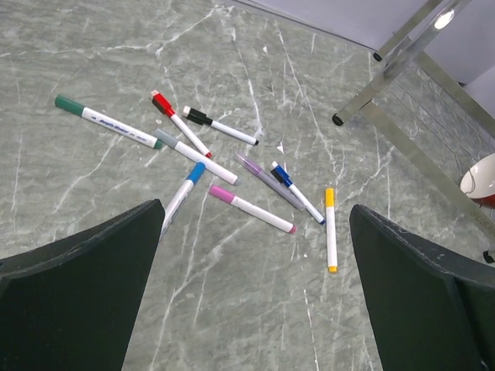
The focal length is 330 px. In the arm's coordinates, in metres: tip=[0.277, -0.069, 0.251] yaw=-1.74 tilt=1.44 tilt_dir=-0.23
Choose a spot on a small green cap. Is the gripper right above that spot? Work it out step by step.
Small green cap: at (62, 102)
Spot straight below the gripper: (156, 296)
Error right in the picture ≈ -0.142 m
Error up in the picture ≈ 0.191 m
Picture right, in the arm's axes = (cos(yaw), sin(yaw)) = (cos(-1.74), sin(-1.74)) = (-0.168, -0.986)
Picture up, in the arm's axes = (-sin(yaw), cos(yaw)) = (0.986, -0.168)
Move = error right × picture right + error up × picture up = -0.142 × (-0.168, -0.986) + 0.191 × (0.986, -0.168) = (0.212, 0.108) m
New position = tip + move = (0.277, -0.069) + (0.212, 0.108) = (0.489, 0.039) m
Length of the move = √(0.212² + 0.108²) = 0.238 m
Lined up (within 0.02 m)? 0.238 ≥ 0.02, so no
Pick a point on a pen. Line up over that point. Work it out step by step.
Pen: at (279, 173)
Spot straight below the gripper: (156, 296)
Error right in the picture ≈ 0.132 m
Error up in the picture ≈ 0.173 m
Picture right, in the arm's axes = (cos(yaw), sin(yaw)) = (cos(-1.74), sin(-1.74)) = (-0.168, -0.986)
Picture up, in the arm's axes = (-sin(yaw), cos(yaw)) = (0.986, -0.168)
Move = error right × picture right + error up × picture up = 0.132 × (-0.168, -0.986) + 0.173 × (0.986, -0.168) = (0.148, -0.159) m
New position = tip + move = (0.277, -0.069) + (0.148, -0.159) = (0.425, -0.228) m
Length of the move = √(0.148² + (-0.159)²) = 0.217 m
Lined up before moving (within 0.02 m)? 0.217 ≥ 0.02, so no
